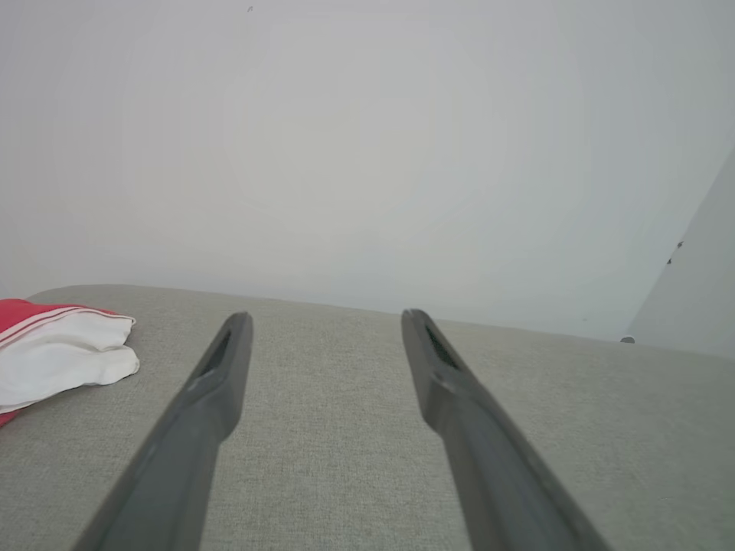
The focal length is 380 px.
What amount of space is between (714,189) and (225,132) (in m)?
0.836

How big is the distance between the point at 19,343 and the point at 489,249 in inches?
25.18

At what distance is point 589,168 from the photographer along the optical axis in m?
0.636

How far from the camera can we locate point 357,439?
0.296 meters

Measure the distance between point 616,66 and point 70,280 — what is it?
90.7cm

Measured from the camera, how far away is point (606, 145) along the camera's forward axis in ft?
2.037

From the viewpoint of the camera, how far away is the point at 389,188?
590mm

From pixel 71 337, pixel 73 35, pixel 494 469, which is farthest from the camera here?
pixel 73 35

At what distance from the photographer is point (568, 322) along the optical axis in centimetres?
77.7

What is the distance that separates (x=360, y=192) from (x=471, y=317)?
325 millimetres

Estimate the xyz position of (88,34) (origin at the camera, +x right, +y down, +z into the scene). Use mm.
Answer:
(-354, -309, 425)

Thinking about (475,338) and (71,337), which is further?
(475,338)

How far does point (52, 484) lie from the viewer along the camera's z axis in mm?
225

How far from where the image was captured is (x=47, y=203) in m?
0.503

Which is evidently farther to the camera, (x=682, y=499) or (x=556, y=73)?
(x=556, y=73)

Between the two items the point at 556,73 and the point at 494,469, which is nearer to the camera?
the point at 494,469

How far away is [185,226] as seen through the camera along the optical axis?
55.7 cm

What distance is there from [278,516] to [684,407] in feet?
1.330

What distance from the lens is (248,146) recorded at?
1.717ft

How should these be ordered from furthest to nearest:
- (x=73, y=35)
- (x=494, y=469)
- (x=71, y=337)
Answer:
(x=73, y=35) → (x=71, y=337) → (x=494, y=469)

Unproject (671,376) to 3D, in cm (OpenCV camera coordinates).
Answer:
(33.9, 11.3, 44.5)

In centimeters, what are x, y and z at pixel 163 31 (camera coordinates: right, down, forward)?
(-26.0, -31.3, 44.1)

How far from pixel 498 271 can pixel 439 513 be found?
0.502 metres
